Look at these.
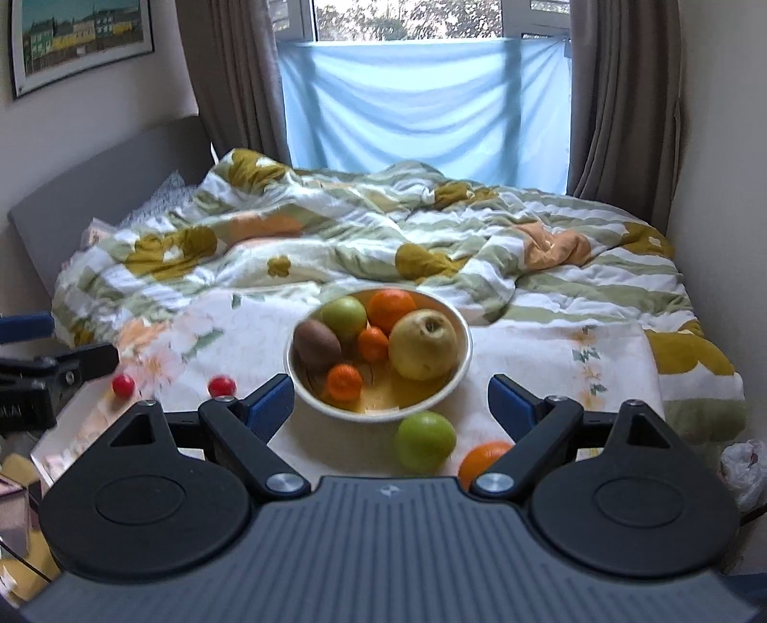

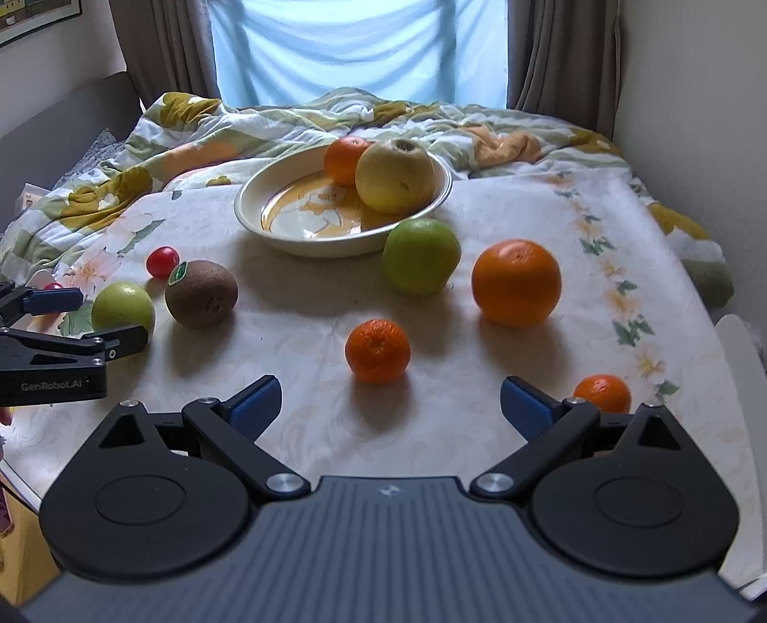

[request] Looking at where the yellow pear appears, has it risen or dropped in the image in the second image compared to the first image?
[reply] risen
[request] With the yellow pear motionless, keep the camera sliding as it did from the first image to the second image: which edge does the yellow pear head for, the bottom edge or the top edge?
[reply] the top edge
